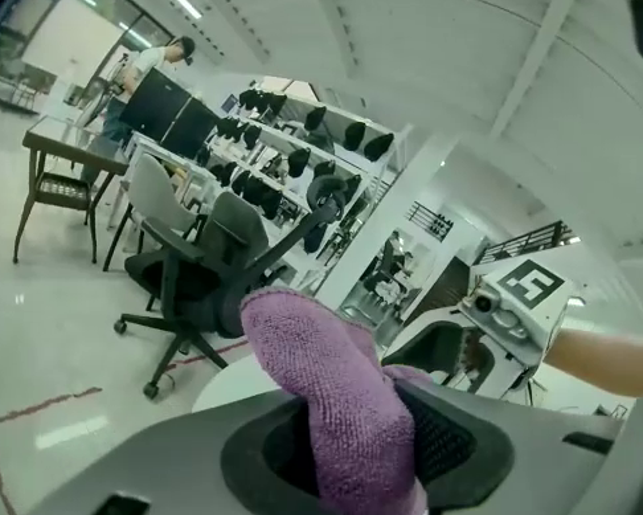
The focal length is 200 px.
Question: What's the depth to point (467, 114)? (Unit: metres) Digits only.
Answer: 1.58

Question: Pick the farther one: point (424, 176) or point (245, 258).
Answer: point (424, 176)

Question: From where this photo was taken, how far away is point (465, 130)? (Unit: metres) Digits only.
Answer: 1.59

Question: What's the 3D distance point (245, 258) to point (467, 114)? (Unit: metres) Digits only.
Answer: 2.54

Question: How far away does point (367, 125) sit from the point where this was shot? (Unit: metres) Digits only.
Answer: 1.46

Question: What's the camera's distance to point (492, 123)? (Unit: metres) Digits only.
Answer: 1.44

